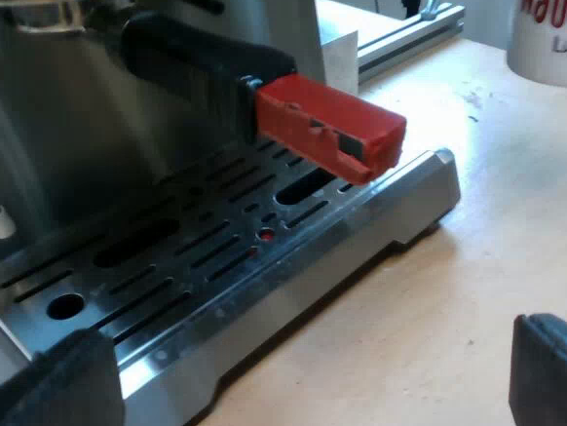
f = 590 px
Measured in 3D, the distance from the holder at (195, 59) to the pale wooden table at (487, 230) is 30 centimeters.
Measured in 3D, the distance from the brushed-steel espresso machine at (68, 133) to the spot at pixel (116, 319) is 11 centimeters.
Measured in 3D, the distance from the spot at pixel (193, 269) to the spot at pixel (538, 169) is 32 centimeters.
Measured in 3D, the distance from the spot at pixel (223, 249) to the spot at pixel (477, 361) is 16 centimeters.
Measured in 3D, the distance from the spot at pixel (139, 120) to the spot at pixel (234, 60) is 19 centimeters.
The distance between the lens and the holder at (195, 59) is 20 centimeters.
